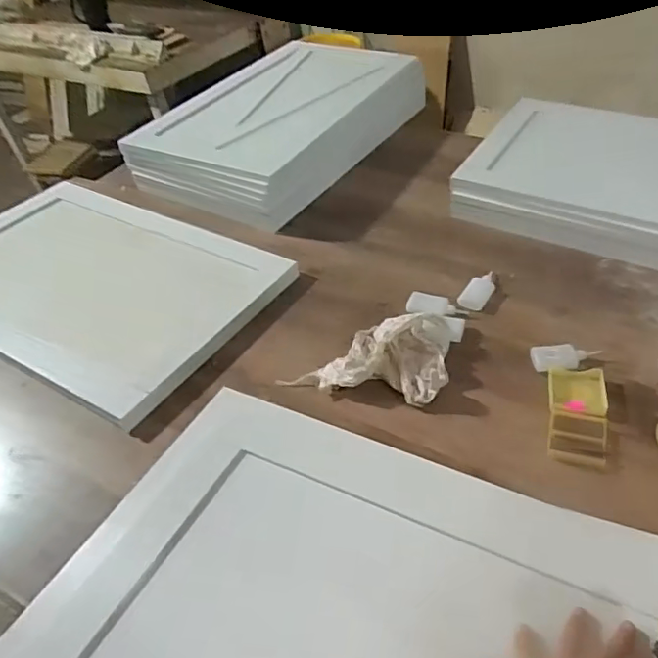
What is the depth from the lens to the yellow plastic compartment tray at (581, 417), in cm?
75.9
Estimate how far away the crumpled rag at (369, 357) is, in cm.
83.4
